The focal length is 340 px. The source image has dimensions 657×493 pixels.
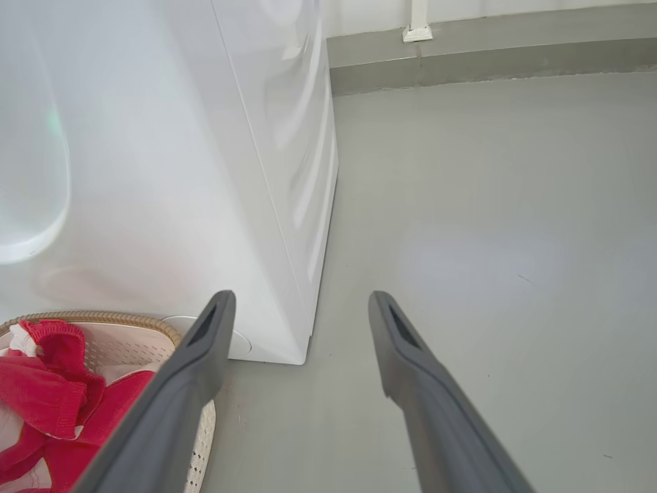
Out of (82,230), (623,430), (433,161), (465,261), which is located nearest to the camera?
(82,230)

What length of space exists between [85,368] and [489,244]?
565mm

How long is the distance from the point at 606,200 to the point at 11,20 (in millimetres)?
724

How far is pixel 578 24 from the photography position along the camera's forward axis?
0.888 metres

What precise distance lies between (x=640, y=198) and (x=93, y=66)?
2.358 ft

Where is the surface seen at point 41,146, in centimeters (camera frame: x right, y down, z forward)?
(-19.7, -6.9, 20.7)

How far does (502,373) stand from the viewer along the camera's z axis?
40.2 cm

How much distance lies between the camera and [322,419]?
38.5 centimetres

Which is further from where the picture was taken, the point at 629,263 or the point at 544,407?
the point at 629,263

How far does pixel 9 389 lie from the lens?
10.46 inches

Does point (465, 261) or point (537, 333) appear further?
point (465, 261)

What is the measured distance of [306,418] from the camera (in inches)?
15.24

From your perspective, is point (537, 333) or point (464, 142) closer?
point (537, 333)

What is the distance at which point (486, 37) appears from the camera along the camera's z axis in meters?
0.914

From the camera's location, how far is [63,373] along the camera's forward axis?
33.0 centimetres

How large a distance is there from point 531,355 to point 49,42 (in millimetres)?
506

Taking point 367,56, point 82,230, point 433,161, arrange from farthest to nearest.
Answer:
point 367,56 > point 433,161 > point 82,230

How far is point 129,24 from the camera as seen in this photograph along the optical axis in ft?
0.442

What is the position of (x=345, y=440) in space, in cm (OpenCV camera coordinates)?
(1.7, 21.0, 36.8)

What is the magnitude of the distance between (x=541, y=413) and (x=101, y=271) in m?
0.462

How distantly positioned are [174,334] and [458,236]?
433mm

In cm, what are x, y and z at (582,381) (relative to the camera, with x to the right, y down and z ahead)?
(27.2, 14.6, 38.8)

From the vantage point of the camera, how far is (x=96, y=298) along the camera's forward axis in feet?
1.086
